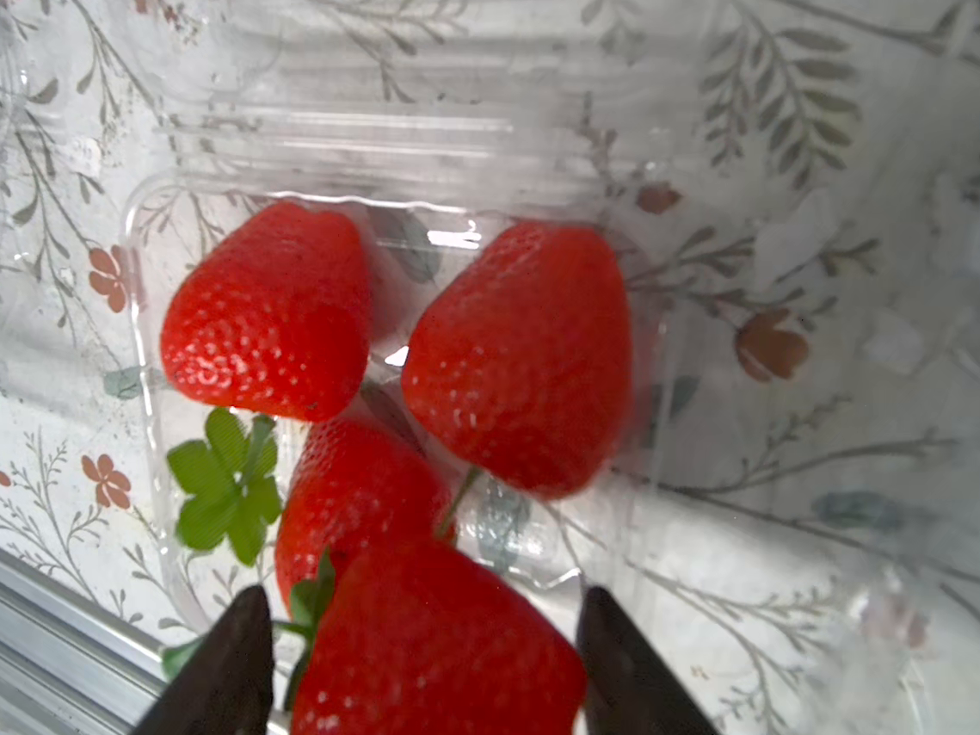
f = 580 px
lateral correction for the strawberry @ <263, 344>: Left
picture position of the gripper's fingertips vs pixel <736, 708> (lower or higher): Higher
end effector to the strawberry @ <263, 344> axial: 1.0 inches
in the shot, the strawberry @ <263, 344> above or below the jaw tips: Above
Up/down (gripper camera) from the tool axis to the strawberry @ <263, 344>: Up
